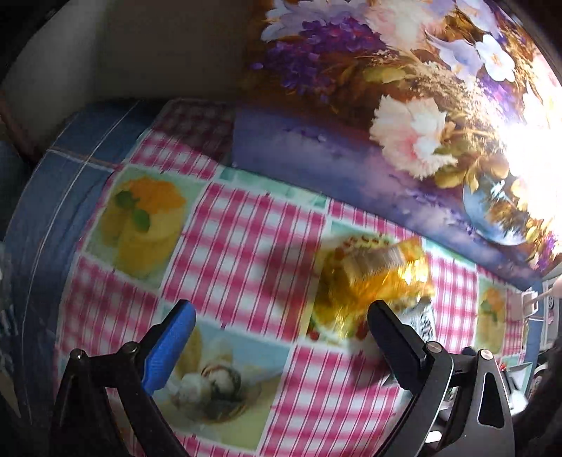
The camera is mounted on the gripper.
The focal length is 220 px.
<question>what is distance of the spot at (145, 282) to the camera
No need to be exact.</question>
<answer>17cm from the camera.</answer>
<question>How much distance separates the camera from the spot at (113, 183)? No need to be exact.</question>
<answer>Somewhere near 20cm.</answer>
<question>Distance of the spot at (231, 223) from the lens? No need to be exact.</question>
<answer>About 19cm.</answer>
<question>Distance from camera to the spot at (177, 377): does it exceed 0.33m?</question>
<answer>No</answer>
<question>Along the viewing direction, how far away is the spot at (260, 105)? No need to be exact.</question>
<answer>That's 15cm.</answer>
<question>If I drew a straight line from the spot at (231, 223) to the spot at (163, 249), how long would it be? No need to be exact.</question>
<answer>approx 7cm</answer>
